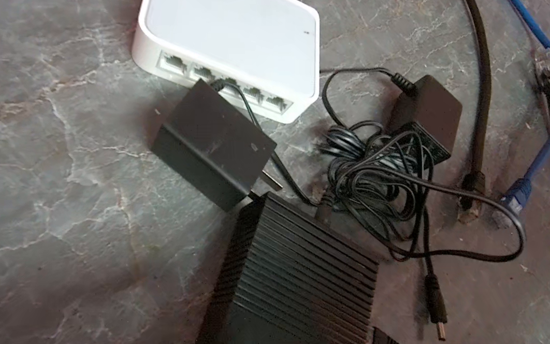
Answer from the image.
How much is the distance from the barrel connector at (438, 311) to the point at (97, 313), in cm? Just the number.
18.7
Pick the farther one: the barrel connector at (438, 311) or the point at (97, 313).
barrel connector at (438, 311)
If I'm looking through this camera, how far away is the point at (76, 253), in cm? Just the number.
13.2
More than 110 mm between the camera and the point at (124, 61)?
yep
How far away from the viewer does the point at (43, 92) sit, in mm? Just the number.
149
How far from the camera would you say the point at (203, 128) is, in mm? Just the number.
157
